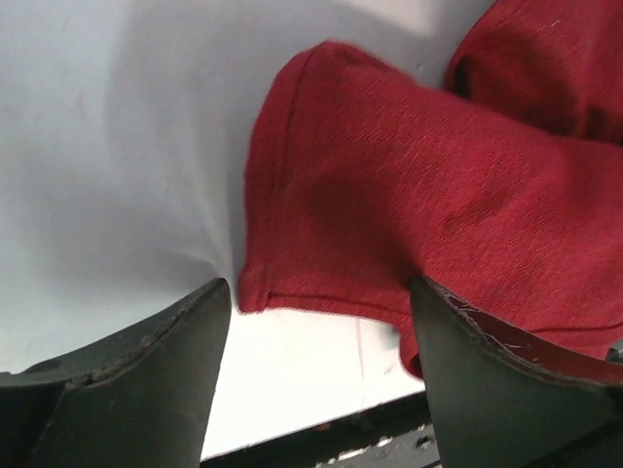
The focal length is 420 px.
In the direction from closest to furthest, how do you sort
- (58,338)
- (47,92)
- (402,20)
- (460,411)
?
1. (460,411)
2. (47,92)
3. (58,338)
4. (402,20)

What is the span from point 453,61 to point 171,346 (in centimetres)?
14.4

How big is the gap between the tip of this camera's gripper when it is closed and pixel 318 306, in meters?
0.013

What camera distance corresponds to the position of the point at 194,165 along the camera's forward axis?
0.431 feet

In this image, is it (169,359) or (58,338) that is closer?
(169,359)

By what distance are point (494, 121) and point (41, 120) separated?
0.137 m

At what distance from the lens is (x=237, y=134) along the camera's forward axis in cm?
13.5

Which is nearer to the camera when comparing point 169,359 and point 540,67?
point 169,359

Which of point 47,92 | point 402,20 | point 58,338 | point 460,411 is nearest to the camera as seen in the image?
point 460,411

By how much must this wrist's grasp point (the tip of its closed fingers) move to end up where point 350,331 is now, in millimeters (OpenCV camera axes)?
(18, 28, 47)

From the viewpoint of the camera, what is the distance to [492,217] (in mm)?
148

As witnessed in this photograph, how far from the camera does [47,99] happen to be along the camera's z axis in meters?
0.107

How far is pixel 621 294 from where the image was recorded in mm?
185

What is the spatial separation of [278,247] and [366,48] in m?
0.077

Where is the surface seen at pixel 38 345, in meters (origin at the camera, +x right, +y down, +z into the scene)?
(-0.083, 0.034, 0.127)

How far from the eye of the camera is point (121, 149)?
0.392 feet

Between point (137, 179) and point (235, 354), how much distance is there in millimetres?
79

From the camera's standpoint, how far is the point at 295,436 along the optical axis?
206 millimetres

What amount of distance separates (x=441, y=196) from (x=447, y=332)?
0.196 feet

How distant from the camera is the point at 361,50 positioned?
138mm

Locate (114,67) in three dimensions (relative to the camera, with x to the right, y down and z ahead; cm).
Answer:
(-5.2, -4.4, 11.2)

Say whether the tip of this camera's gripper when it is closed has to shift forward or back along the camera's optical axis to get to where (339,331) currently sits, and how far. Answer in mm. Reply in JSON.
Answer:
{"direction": "forward", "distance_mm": 43}

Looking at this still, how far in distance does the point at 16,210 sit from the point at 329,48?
0.101m

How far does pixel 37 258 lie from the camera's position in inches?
4.66

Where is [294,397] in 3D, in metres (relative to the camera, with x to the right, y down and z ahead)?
(-0.008, 0.076, 0.193)

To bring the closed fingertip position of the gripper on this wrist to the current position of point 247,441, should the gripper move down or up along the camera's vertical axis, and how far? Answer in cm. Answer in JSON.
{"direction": "down", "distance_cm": 7.5}

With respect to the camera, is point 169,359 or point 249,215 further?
point 249,215
